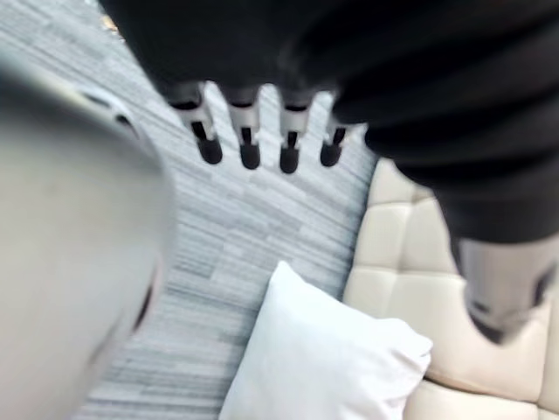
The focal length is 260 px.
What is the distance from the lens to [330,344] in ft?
1.688

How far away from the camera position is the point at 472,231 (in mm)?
112

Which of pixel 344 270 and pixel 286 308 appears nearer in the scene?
pixel 286 308

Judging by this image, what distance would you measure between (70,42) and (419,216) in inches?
33.02

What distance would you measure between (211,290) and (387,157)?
0.593 m

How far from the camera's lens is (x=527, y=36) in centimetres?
8.2

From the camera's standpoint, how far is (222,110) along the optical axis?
643mm

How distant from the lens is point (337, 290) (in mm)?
799

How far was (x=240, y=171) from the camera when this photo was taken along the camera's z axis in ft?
2.163

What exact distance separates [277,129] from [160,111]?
0.293 meters

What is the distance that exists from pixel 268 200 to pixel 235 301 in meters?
0.266

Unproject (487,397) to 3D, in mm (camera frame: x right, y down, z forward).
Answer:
(399, 352, 508)

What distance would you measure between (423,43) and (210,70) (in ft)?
0.176

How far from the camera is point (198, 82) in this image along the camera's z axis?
0.109m

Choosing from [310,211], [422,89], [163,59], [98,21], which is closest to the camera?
[422,89]

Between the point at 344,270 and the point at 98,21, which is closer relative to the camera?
the point at 98,21

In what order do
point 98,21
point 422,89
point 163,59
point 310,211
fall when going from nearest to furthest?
point 422,89 → point 163,59 → point 98,21 → point 310,211

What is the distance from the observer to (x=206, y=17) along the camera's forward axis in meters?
0.061

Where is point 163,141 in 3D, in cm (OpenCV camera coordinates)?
(-26.4, -16.8, 56.9)

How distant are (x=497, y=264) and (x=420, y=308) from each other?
1.708ft

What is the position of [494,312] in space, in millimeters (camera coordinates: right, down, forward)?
(118, 53, 147)

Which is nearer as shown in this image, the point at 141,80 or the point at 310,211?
the point at 141,80

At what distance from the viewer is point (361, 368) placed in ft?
1.558
